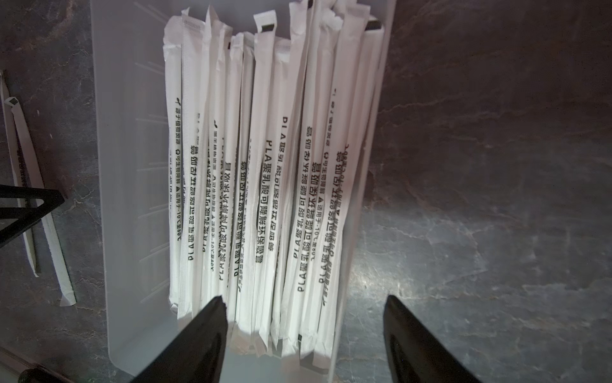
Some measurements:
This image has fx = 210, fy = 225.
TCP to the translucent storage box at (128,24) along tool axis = 12cm
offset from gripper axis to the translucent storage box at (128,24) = Left: 12cm, then up: 12cm
